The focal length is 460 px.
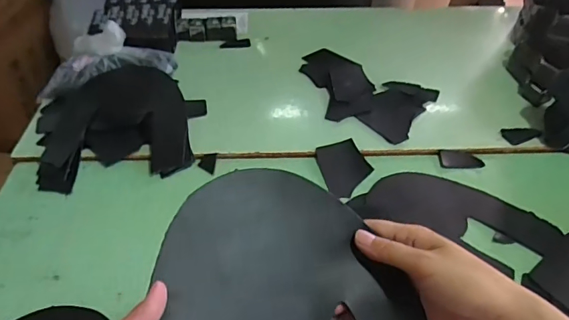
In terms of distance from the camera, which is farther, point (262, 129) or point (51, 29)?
point (51, 29)

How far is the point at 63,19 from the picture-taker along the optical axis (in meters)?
1.706

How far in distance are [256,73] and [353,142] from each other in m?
0.272

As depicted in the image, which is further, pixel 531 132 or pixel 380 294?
pixel 531 132

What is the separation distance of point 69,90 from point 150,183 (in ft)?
0.860

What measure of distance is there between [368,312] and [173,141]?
47.6 centimetres

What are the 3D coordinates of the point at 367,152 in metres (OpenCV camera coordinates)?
(0.131, -0.011, 0.730)

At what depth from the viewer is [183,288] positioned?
1.086 feet

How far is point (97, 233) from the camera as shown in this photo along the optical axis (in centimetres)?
63.6

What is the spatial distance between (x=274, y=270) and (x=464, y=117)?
567 mm

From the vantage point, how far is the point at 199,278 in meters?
0.339

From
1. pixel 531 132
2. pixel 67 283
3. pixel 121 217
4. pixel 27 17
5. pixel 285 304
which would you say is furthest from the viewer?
pixel 27 17

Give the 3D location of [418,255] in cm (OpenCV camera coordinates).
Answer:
(9.8, 7.0, 34.1)

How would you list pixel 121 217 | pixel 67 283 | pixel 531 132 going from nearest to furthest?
1. pixel 67 283
2. pixel 121 217
3. pixel 531 132

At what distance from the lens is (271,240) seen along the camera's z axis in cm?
36.7

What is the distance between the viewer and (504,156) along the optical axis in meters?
0.744

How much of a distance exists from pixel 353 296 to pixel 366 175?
14.10 inches

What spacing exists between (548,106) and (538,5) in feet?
0.796

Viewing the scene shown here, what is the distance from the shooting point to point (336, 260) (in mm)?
370

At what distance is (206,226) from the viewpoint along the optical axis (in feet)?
1.161

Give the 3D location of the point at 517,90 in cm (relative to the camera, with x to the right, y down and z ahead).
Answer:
(43.2, -12.8, 85.9)

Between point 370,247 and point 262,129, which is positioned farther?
point 262,129

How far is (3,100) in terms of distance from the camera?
67.26 inches
